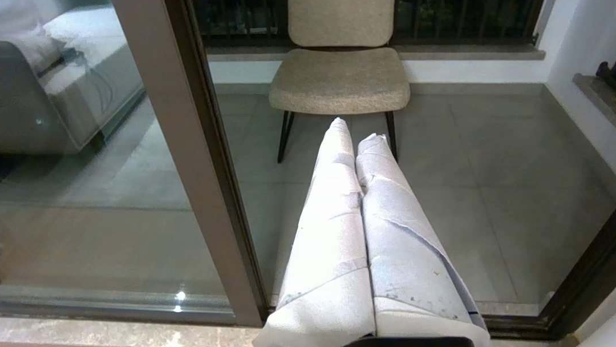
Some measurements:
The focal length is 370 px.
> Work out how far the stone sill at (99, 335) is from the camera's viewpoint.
approximately 121.5 cm
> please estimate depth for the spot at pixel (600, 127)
approximately 160.6 cm
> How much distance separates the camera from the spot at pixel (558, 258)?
approximately 134.4 cm
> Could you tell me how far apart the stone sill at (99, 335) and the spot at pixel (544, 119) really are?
approximately 222.4 cm
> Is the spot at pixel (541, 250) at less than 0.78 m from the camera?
nope
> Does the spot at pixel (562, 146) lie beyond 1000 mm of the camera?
yep
